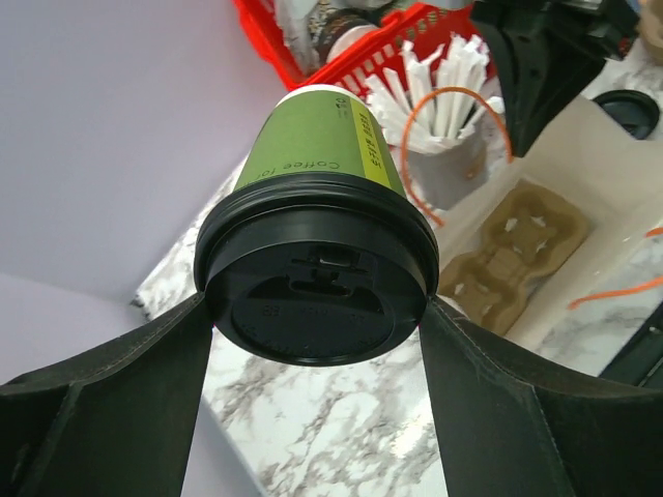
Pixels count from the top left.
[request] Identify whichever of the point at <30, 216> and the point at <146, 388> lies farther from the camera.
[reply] The point at <30, 216>.
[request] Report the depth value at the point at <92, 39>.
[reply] ~56.9 cm.
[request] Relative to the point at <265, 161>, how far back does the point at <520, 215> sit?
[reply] ~38.7 cm.
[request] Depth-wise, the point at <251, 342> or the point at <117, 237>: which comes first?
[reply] The point at <251, 342>.
